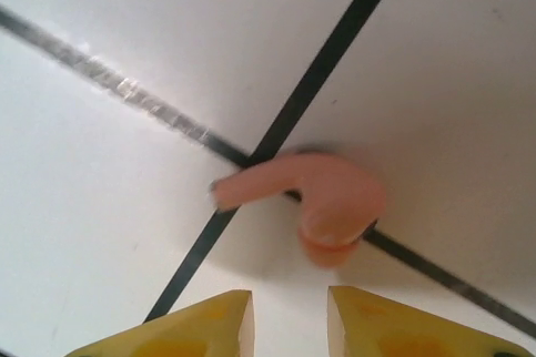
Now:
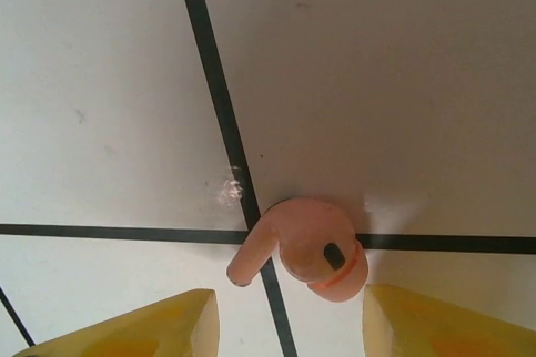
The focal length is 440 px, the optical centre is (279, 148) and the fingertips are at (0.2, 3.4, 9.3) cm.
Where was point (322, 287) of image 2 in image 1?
[316, 250]
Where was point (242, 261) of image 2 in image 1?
[237, 187]
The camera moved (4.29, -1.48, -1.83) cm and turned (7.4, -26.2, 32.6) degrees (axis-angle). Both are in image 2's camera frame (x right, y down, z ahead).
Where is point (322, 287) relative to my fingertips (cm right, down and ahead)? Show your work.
Match in image 1: (316, 250)
Lens distortion: small
Without the rotation = (316, 250) rotated by (-7.4, 26.2, -32.6) degrees = (623, 225)
Disparity in x = 623 - 322 = 301 px
Pixels from centre = 623 - 279 = 344 px
Depth = (focal length * move right - pixels from centre * move ahead) / disparity = (440 * 4.29 - 344 * (-1.83)) / 301 = (1887.6 - (-629.52)) / 301 = 2517.12 / 301 = 8.4 cm
Right of the camera = (x - centre x) * depth / focal length = (322 - 279) * 8.4 / 440 = 0.8 cm
Down from the camera = (y - centre y) * depth / focal length = (287 - 148) * 8.4 / 440 = 2.7 cm
Offset = (right, down, depth) - fingertips = (0.8, 2.7, 8.4) - (0.2, 3.4, 9.3) = (0.6, -0.7, -0.9) cm
Between the fingers? maybe
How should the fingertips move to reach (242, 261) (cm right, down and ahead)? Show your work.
Match in image 1: (237, 187)
Lens distortion: small
Without the rotation = (237, 187) rotated by (-7.4, 26.2, -32.6) degrees = (485, 206)
Disparity in x = 485 - 242 = 243 px
Pixels from centre = 485 - 279 = 206 px
Depth = (focal length * move right - pixels from centre * move ahead) / disparity = (440 * 4.29 - 206 * (-1.83)) / 243 = (1887.6 - (-376.98)) / 243 = 2264.58 / 243 = 9.3 cm
Right of the camera = (x - centre x) * depth / focal length = (242 - 279) * 9.3 / 440 = -0.8 cm
Down from the camera = (y - centre y) * depth / focal length = (261 - 148) * 9.3 / 440 = 2.4 cm
Offset = (right, down, depth) - fingertips = (-0.8, 2.4, 9.3) - (0.2, 3.4, 9.3) = (-1.0, -1.0, 0.0) cm
Between the fingers? yes
